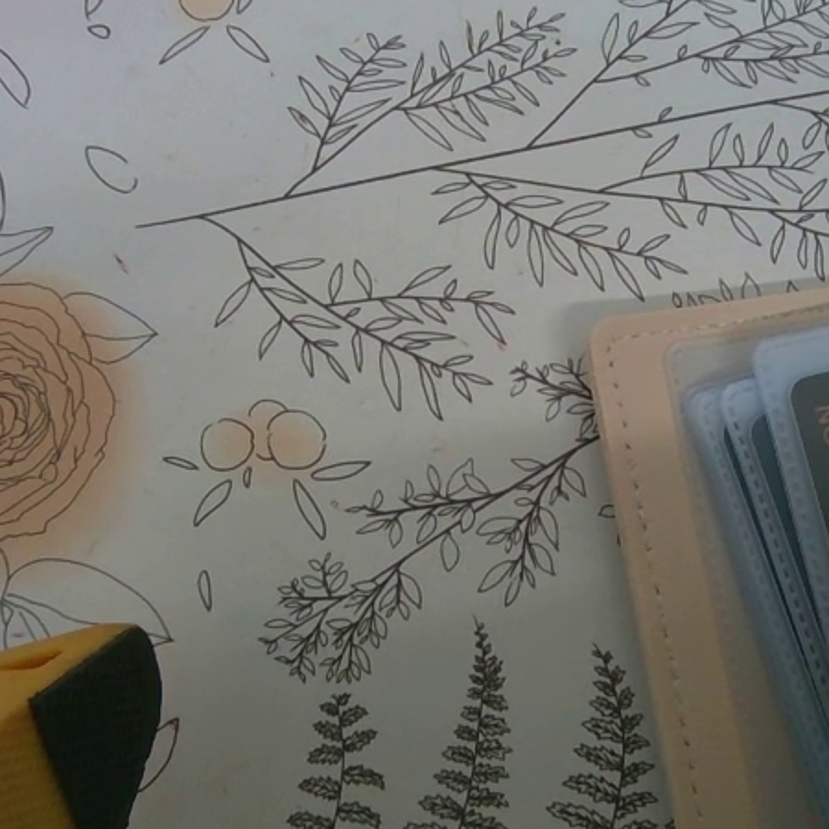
### Given the gripper's current pointing direction, how far ahead of the fingertips is the peach rose?
3 cm

### Work out how far the gripper fingertips are from the tan card holder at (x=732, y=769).
4 cm

### The peach rose: lateral and vertical shift needed to align the TCP?
8 cm to the left, 2 cm up

